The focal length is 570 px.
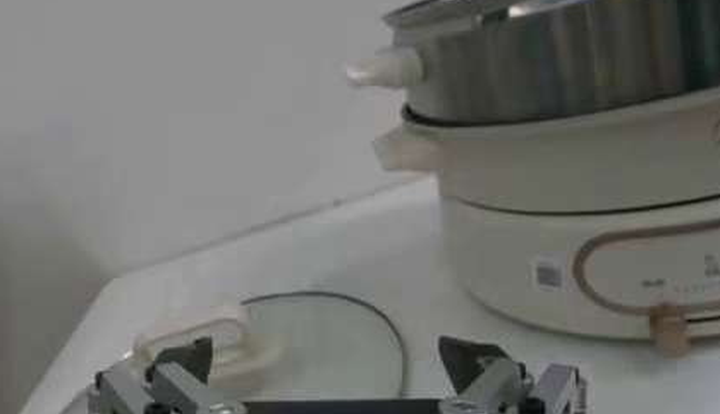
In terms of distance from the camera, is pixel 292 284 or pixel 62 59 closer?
pixel 292 284

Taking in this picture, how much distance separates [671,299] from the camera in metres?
0.31

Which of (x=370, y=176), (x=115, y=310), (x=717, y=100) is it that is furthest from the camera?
(x=370, y=176)

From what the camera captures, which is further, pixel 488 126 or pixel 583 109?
pixel 488 126

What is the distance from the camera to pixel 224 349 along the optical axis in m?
0.39

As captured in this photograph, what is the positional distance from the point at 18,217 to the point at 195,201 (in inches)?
9.30

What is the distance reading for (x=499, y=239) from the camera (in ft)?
1.18

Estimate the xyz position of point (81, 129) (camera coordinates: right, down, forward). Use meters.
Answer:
(-0.351, -0.098, 0.678)

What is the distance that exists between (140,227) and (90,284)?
0.11 meters

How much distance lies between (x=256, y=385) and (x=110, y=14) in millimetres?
488

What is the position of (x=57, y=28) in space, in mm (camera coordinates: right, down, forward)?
(-362, -214, 641)

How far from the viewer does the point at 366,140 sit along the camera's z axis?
732 mm

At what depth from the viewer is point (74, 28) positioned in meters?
0.64

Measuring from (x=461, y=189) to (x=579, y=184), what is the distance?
82 mm

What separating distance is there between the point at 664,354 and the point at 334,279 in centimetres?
29.7

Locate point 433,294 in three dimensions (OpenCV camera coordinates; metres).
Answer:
(0.058, 0.071, 0.468)

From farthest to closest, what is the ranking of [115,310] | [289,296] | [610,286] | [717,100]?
[115,310] > [289,296] > [610,286] > [717,100]

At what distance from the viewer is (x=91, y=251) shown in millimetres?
725

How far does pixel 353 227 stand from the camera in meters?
0.65

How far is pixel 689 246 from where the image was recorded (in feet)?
0.98

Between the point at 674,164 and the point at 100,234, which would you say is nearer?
the point at 674,164

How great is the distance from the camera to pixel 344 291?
516mm

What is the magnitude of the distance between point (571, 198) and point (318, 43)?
451mm
